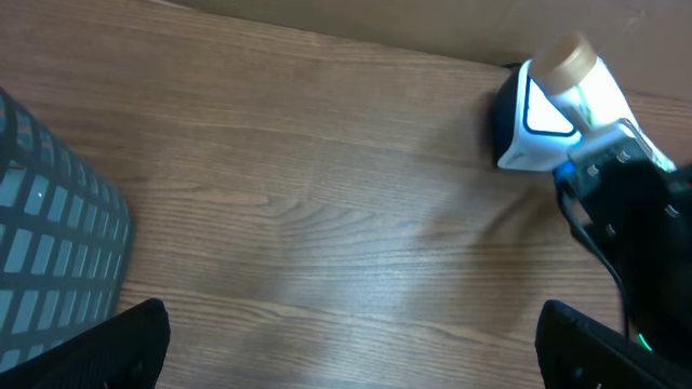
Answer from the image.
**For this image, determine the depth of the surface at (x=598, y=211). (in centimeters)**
26.8 cm

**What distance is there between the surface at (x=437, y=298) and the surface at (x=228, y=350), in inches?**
9.6 in

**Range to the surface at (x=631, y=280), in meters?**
0.246 m

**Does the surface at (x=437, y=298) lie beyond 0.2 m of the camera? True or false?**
True

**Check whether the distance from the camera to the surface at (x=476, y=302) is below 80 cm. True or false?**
True

